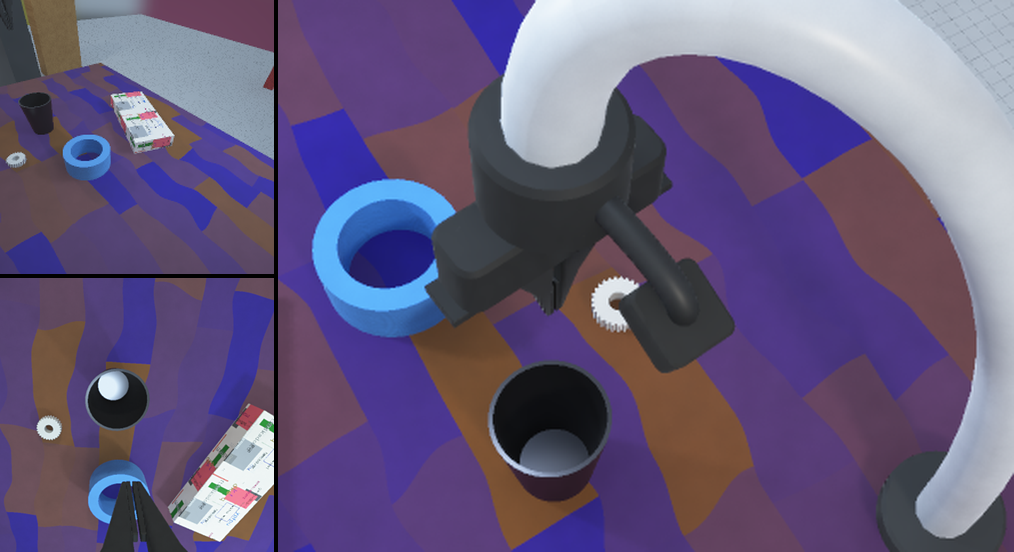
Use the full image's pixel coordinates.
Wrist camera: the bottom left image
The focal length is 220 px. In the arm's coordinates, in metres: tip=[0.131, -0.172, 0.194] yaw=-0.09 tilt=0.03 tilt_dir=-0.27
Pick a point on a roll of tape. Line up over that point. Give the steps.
Roll of tape: pixel (107, 478)
Spot straight below the gripper: (110, 382)
Offset right in the image ≈ -0.012 m
Offset up in the image ≈ -0.157 m
Image right, in the arm's axes = (cos(yaw), sin(yaw)) = (cos(-0.09), sin(-0.09)) = (0.996, -0.090)
Image up, in the arm's axes = (-sin(yaw), cos(yaw)) = (0.090, 0.996)
Move = offset right × image right + offset up × image up = -0.012 × (0.996, -0.090) + (-0.157) × (0.090, 0.996) = (-0.026, -0.155) m
New position = tip + move = (0.131, -0.172) + (-0.026, -0.155) = (0.105, -0.327) m
Distance to move = √((-0.026)² + (-0.155)²) = 0.157 m
Already lined up (within 0.02 m)? 0.157 ≥ 0.02, so no
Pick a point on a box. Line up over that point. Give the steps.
Box: pixel (237, 473)
Spot straight below the gripper: (110, 382)
Offset right in the image ≈ 0.222 m
Offset up in the image ≈ -0.163 m
Image right, in the arm's axes = (cos(yaw), sin(yaw)) = (cos(-0.09), sin(-0.09)) = (0.996, -0.090)
Image up, in the arm's axes = (-sin(yaw), cos(yaw)) = (0.090, 0.996)
Move = offset right × image right + offset up × image up = 0.222 × (0.996, -0.090) + (-0.163) × (0.090, 0.996) = (0.206, -0.182) m
New position = tip + move = (0.131, -0.172) + (0.206, -0.182) = (0.337, -0.354) m
Distance to move = √(0.206² + (-0.182)²) = 0.275 m
Already lined up (within 0.02 m)? 0.275 ≥ 0.02, so no
